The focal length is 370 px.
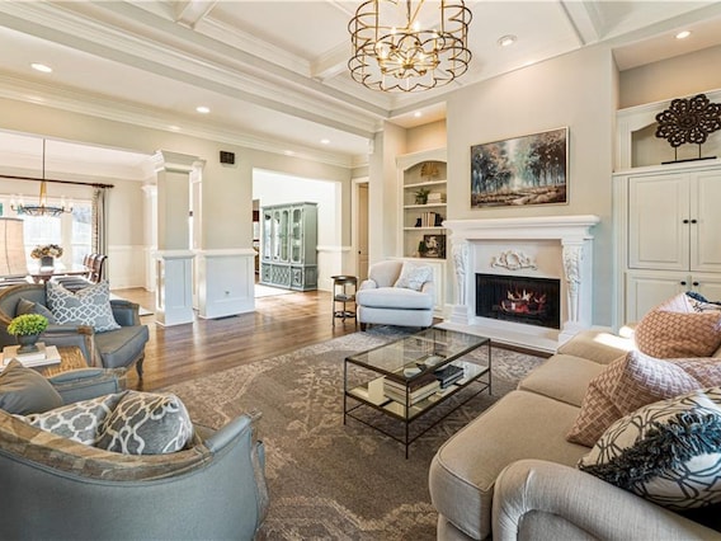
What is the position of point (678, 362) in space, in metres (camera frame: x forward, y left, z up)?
(1.34, -1.14, -0.33)

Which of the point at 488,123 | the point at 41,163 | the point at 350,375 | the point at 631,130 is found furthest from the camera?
the point at 41,163

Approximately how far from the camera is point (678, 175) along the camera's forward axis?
3.48m

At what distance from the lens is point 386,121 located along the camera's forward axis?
18.7ft

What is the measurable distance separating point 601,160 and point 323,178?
4727 millimetres

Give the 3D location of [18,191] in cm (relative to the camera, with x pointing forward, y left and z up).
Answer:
(725, 681, 158)

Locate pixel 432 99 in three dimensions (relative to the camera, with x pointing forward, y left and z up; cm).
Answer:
(509, -98, 235)

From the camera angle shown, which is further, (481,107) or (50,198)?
(50,198)

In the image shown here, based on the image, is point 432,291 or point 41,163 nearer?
point 432,291

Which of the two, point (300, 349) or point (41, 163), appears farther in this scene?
point (41, 163)

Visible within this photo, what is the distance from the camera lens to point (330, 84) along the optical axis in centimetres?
466

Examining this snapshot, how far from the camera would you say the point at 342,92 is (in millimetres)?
4841

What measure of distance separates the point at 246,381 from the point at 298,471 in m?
1.35

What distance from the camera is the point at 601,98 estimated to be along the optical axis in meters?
3.80

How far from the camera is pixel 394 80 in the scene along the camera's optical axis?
484cm

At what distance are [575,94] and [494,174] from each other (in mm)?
1115

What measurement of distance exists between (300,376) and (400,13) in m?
3.38

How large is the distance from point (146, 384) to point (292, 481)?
1.91 metres

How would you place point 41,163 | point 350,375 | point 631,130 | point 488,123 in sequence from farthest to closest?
point 41,163
point 488,123
point 631,130
point 350,375

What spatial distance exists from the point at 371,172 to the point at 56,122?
4.09 metres

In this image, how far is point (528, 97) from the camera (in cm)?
428

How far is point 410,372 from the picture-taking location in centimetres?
228

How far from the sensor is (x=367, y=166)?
752 centimetres
